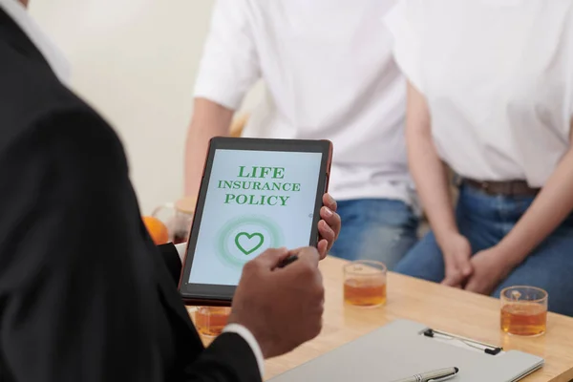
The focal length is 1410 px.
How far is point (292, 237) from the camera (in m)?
1.906
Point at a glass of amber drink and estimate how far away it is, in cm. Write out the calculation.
Position in the image: (524, 310)
Endpoints: (519, 286), (529, 335)
Size in pixels = sqrt((529 - 519)^2 + (335 - 286)^2) = 50 px
Real size: about 7.3 cm
Depth = focal length * real size / size in pixels = 1410 * 7.3 / 50 = 205.9 cm
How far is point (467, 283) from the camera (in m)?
2.752
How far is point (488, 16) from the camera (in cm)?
270.6
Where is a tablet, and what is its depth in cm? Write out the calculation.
Position in the image: (251, 210)
Endpoints: (182, 296), (307, 141)
Size in pixels = sqrt((307 - 182)^2 + (296 - 141)^2) = 199 px
Real size: about 27.5 cm
Depth = focal length * real size / size in pixels = 1410 * 27.5 / 199 = 194.8 cm
